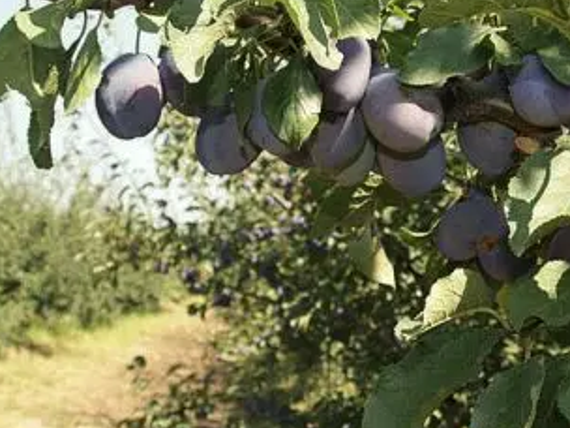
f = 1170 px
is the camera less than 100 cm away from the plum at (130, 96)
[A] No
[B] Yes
[B]
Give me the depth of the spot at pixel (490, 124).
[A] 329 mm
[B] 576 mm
[B]
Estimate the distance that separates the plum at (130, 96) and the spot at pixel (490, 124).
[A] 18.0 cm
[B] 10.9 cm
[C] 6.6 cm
[A]
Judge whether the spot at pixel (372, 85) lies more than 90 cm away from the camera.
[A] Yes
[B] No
[B]
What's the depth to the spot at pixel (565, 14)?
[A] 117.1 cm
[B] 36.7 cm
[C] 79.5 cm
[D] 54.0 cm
[D]
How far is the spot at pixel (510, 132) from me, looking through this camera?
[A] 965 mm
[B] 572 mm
[B]
